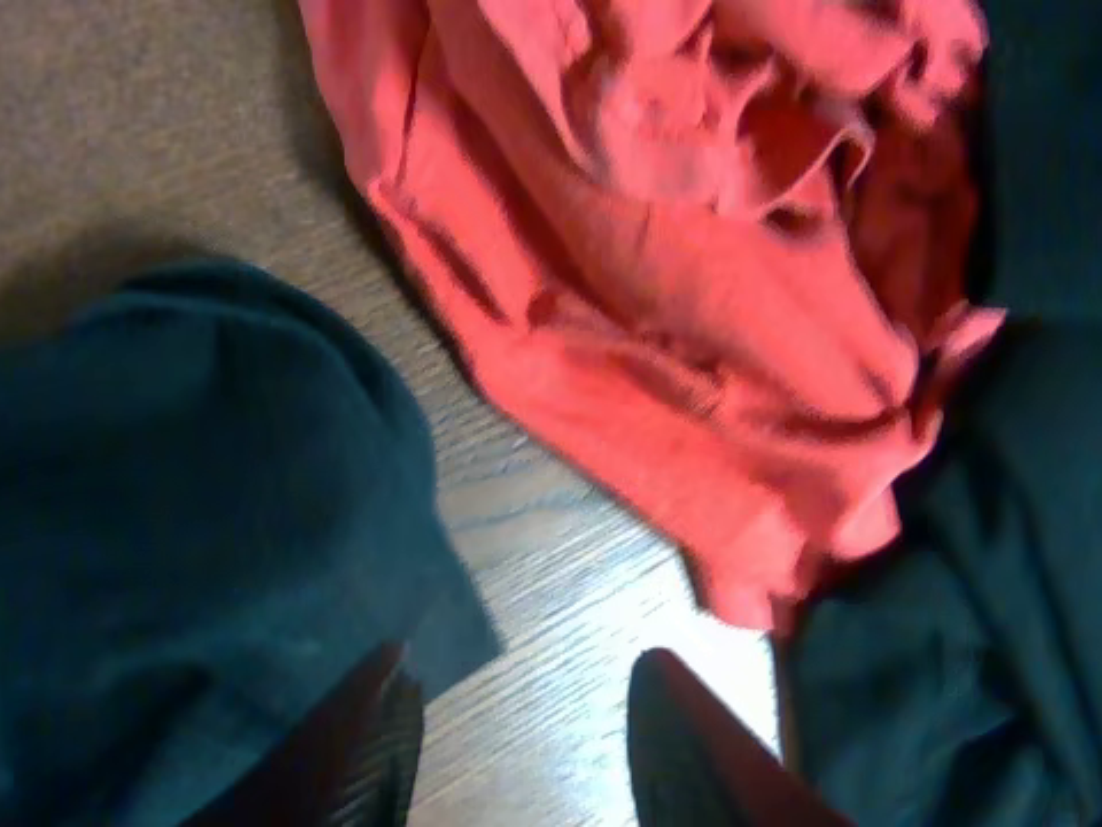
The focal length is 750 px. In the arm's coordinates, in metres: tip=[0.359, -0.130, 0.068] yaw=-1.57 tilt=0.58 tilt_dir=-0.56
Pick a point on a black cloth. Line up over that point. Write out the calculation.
Black cloth: at (1011, 688)
Where the gripper would land: (415, 588)
Error right in the picture ≈ 0.148 m
Error up in the picture ≈ -0.030 m
Picture right, in the arm's axes = (cos(yaw), sin(yaw)) = (cos(-1.57), sin(-1.57)) = (0.001, -1.000)
Picture up, in the arm's axes = (-sin(yaw), cos(yaw)) = (1.000, 0.001)
Move = error right × picture right + error up × picture up = 0.148 × (0.001, -1.000) + (-0.030) × (1.000, 0.001) = (-0.030, -0.148) m
New position = tip + move = (0.359, -0.130) + (-0.030, -0.148) = (0.329, -0.278) m
Distance to move = √((-0.030)² + (-0.148)²) = 0.151 m
Already lined up (within 0.02 m)? 0.151 ≥ 0.02, so no
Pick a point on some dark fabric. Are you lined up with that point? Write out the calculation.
Dark fabric: at (122, 540)
Where the gripper would land: (415, 588)
Error right in the picture ≈ -0.055 m
Error up in the picture ≈ 0.014 m
Picture right, in the arm's axes = (cos(yaw), sin(yaw)) = (cos(-1.57), sin(-1.57)) = (0.001, -1.000)
Picture up, in the arm's axes = (-sin(yaw), cos(yaw)) = (1.000, 0.001)
Move = error right × picture right + error up × picture up = -0.055 × (0.001, -1.000) + 0.014 × (1.000, 0.001) = (0.014, 0.055) m
New position = tip + move = (0.359, -0.130) + (0.014, 0.055) = (0.373, -0.075) m
Distance to move = √(0.014² + 0.055²) = 0.057 m
Lined up (within 0.02 m)? 0.057 ≥ 0.02, so no
